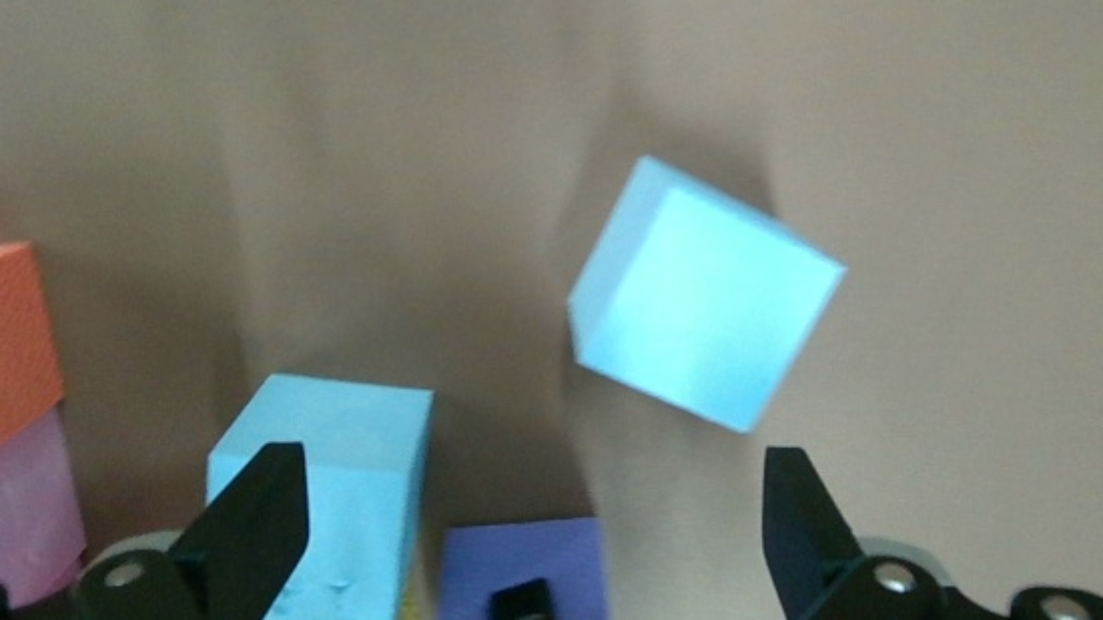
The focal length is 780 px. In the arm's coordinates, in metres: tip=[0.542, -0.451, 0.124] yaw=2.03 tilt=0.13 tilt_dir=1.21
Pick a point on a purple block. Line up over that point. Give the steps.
Purple block: pixel (518, 548)
Going straight down, the gripper lands at: (525, 302)
Gap right in the image ≈ -0.006 m
Gap up in the image ≈ -0.092 m
Image right, in the arm's axes = (cos(yaw), sin(yaw)) = (cos(2.03), sin(2.03)) = (-0.443, 0.896)
Image up, in the arm's axes = (-sin(yaw), cos(yaw)) = (-0.896, -0.443)
Move = gap right * image right + gap up * image up = -0.006 * (-0.443, 0.896) + (-0.092) * (-0.896, -0.443) = (0.085, 0.035) m
New position = tip + move = (0.542, -0.451) + (0.085, 0.035) = (0.627, -0.416) m
Distance to move = sqrt(0.085^2 + 0.035^2) = 0.092 m
Lined up before the move (within 0.02 m)? 0.092 >= 0.02, so no
